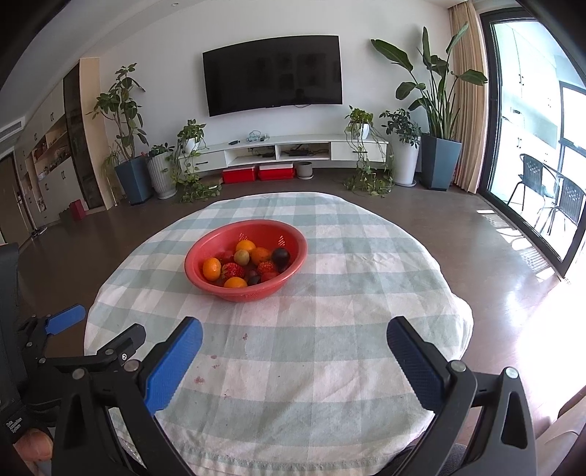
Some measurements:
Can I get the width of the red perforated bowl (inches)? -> 7.3 inches
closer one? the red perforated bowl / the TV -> the red perforated bowl
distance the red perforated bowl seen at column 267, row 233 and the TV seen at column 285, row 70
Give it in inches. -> 81.9 inches
